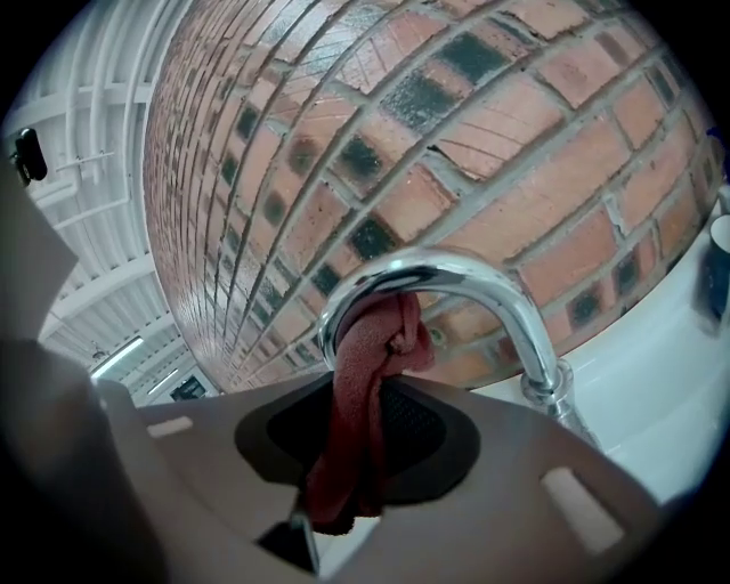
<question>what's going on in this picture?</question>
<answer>a fisheye view from a gripper shows a reddish cloth by a curved chrome faucet, with a brick wall behind and a white ceiling off to the side.</answer>
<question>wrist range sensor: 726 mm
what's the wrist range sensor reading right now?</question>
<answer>726 mm</answer>
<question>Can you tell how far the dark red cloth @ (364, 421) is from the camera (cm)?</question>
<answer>8</answer>
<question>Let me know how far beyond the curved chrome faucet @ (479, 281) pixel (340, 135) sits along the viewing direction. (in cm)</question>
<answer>6</answer>
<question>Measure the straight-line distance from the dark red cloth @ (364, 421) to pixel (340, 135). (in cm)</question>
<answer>22</answer>
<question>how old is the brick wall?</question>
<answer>i can't tell its age from a photo.</answer>
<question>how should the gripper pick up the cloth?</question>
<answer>pinch a fold and lift it clear of the faucet</answer>
